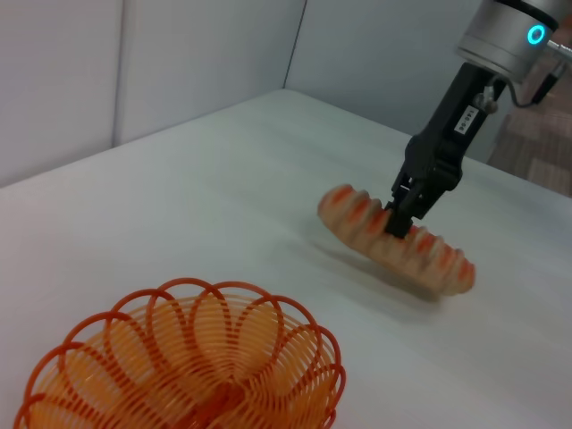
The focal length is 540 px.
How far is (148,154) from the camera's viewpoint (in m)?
0.569

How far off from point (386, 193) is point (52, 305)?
0.391 m

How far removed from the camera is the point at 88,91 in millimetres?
492

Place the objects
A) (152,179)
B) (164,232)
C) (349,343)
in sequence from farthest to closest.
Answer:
(152,179)
(164,232)
(349,343)

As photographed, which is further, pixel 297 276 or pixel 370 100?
pixel 370 100

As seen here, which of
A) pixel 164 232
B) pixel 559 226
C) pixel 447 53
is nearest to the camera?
pixel 164 232

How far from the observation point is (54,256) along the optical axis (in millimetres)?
396

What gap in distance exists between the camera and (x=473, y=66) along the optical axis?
38.1 cm

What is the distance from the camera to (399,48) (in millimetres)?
794

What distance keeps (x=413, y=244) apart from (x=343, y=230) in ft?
0.188

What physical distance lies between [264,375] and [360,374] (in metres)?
0.072

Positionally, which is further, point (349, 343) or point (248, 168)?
point (248, 168)

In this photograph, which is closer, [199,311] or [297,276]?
[199,311]

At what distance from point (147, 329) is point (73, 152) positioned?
0.263m

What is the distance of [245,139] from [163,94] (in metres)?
0.116

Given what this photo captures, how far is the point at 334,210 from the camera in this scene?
45.4cm

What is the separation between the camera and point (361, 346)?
0.390 metres

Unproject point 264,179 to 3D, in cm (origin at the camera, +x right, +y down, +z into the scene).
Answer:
(-1.8, -4.1, 58.3)

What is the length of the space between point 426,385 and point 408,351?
31 millimetres

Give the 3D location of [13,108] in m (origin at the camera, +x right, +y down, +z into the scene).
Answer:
(-0.208, -0.085, 0.429)

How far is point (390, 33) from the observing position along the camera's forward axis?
0.791 m

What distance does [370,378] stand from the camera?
36.5 cm

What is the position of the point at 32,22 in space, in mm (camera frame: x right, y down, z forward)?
(-184, -145, 408)
